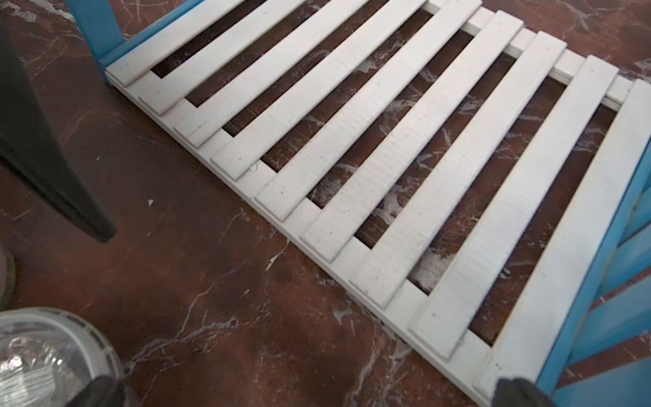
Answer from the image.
Prompt: For this image, determine the depth of the spot at (0, 360). Roughly is fine.
Response: About 144 millimeters.

Prompt: Is the spot at (515, 344) less than 140 millimeters out from the lens? True or false?
Response: False.

Prompt: Give me the depth of the spot at (497, 361). Roughly is fine.
Response: About 195 millimeters.

Prompt: What's the range from the camera to the spot at (0, 383)? Roughly is fine.
Response: About 142 millimeters.

Prompt: What's the spatial distance between the spot at (89, 402) and the spot at (0, 383)? Roughly is fine.
Response: About 83 millimeters.

Prompt: Is distance camera to the spot at (392, 365) smaller than 400 millimeters? True or false?
Response: True.

Prompt: what's the real distance the spot at (497, 361) to the spot at (392, 365)
Roughly is fine.
Response: About 45 millimeters.

Prompt: Which is closest to the camera between the spot at (390, 201) and the spot at (89, 402)?
Response: The spot at (89, 402).

